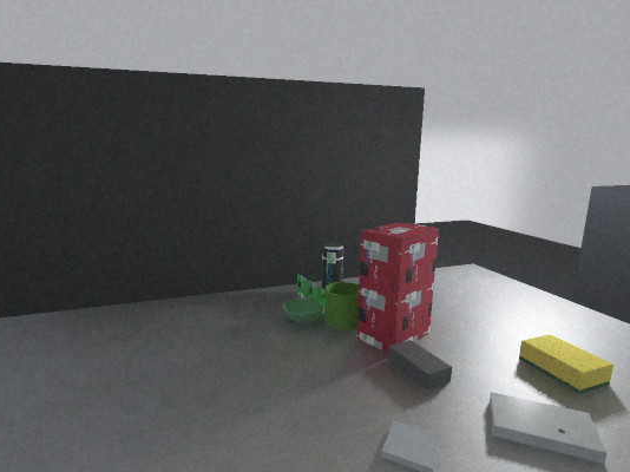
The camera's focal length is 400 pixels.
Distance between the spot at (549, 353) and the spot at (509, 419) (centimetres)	20
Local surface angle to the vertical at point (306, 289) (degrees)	0
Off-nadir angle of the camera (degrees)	77
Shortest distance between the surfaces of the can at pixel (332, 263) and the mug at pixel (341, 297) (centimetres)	5
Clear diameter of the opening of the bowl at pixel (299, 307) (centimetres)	9
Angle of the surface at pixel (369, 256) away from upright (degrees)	0
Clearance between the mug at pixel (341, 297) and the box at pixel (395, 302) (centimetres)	3
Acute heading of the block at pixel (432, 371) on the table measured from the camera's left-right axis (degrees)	62
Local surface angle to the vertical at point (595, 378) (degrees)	0
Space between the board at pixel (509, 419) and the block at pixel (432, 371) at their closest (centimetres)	6
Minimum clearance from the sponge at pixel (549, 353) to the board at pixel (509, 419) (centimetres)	7
